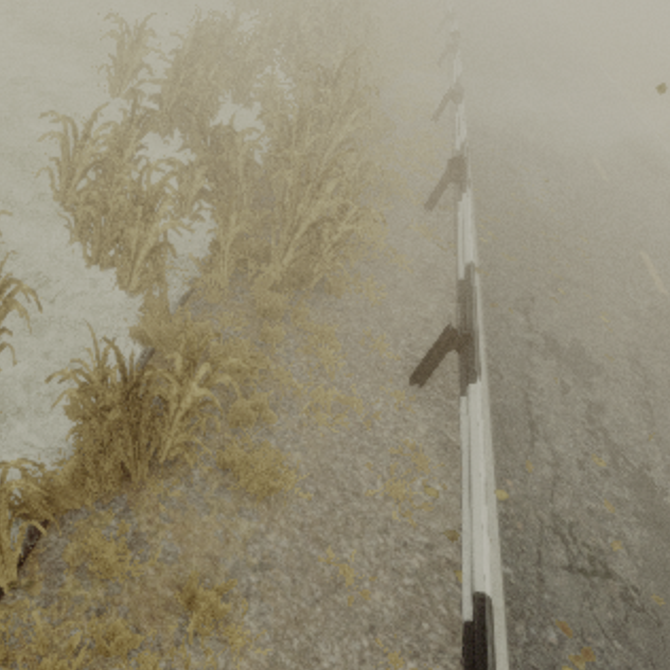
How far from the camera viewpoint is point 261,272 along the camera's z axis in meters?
9.05

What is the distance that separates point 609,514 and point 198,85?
8.78m

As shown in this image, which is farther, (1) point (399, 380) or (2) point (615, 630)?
(1) point (399, 380)

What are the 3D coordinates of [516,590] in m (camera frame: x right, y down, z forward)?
(1.51, 2.20, 6.93)

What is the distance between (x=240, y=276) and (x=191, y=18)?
11.9m

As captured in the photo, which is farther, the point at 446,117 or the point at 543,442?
the point at 446,117

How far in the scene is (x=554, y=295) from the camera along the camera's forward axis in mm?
11687

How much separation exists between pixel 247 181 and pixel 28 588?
736cm

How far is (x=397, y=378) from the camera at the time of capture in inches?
342

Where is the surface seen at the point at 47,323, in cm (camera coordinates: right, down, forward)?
(-329, -12, 737)

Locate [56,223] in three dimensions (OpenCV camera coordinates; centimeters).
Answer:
(-382, -151, 869)

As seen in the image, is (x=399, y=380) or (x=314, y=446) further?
(x=399, y=380)

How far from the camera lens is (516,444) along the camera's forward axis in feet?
27.8

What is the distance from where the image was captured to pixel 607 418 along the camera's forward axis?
9.61 m

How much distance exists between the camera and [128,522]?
223 inches

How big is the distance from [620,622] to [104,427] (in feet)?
16.4

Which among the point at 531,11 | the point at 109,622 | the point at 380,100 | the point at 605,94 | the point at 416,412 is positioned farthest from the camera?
the point at 531,11

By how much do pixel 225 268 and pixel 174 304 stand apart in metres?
0.80

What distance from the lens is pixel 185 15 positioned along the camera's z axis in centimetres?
1724

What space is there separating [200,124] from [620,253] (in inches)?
346

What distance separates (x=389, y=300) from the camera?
9.91 meters

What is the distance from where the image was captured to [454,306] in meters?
10.5

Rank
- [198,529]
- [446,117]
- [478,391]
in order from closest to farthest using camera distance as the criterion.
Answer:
[198,529], [478,391], [446,117]
